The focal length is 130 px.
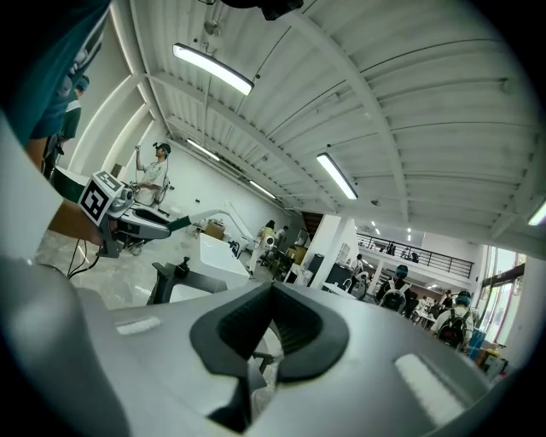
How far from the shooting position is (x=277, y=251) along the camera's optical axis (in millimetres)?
4771

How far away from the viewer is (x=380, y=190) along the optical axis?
210.5 cm

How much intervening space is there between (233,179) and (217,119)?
7.804 feet

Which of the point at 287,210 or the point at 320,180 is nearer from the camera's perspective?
the point at 320,180

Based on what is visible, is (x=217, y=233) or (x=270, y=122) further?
(x=217, y=233)

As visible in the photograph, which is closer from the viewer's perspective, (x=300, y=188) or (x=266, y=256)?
(x=300, y=188)

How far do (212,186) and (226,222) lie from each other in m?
1.507

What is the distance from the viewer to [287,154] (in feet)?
8.550

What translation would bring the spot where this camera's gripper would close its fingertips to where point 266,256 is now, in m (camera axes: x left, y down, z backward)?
(0.220, 1.454, -4.805)

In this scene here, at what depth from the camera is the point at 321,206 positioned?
419.6 centimetres

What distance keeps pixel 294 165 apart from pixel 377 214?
93.08 inches

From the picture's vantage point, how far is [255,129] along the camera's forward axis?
2215mm

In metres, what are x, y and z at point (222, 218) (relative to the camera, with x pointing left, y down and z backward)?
(2.001, 0.008, -4.958)

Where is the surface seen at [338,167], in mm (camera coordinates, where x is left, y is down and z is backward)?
(-1017, -776, -1798)

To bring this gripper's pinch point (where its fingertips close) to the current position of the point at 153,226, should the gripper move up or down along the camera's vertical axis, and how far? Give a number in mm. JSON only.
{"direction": "up", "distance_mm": 36}

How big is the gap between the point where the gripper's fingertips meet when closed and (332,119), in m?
1.991

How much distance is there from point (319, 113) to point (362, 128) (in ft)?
1.903

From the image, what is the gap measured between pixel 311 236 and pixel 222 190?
404.0 cm

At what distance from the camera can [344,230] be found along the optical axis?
3290mm

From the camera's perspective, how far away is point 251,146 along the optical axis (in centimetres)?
292.3

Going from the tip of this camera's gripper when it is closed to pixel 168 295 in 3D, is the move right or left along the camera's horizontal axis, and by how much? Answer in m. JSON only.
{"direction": "left", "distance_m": 0.557}

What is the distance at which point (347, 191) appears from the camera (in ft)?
7.153

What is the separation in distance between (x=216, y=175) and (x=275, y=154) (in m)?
2.950

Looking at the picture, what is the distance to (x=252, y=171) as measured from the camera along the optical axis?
4.035m

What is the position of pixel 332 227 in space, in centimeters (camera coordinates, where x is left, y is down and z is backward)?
(-212.0, 34.0, -432.8)

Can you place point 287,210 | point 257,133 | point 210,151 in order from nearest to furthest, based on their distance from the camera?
point 257,133 < point 210,151 < point 287,210

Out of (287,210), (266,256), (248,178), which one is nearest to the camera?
(248,178)
